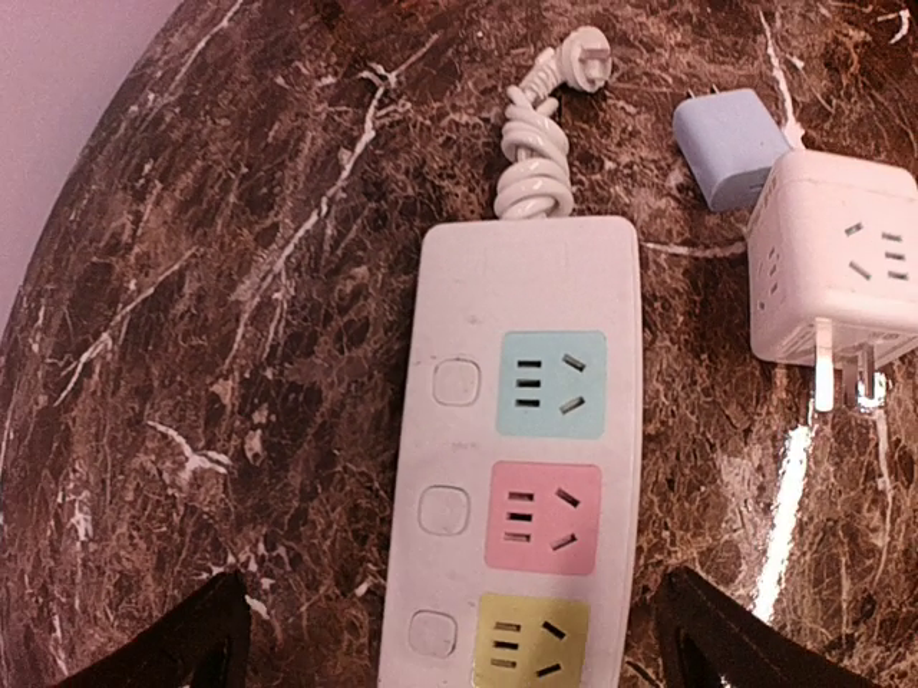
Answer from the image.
If the arm must approach the white power strip at pixel (514, 529) from the side without crossing over the white plug at pixel (834, 225) in the image, should it come from the right or left?
=> left
Looking through the back of a transparency of this image, is the white power strip at pixel (514, 529) on the right or left of the white plug at pixel (834, 225)?
=> right
With y pointing up, when moving the mouse from the white plug at pixel (834, 225) to the white power strip at pixel (514, 529), is the vertical offset negative or positive?
=> negative
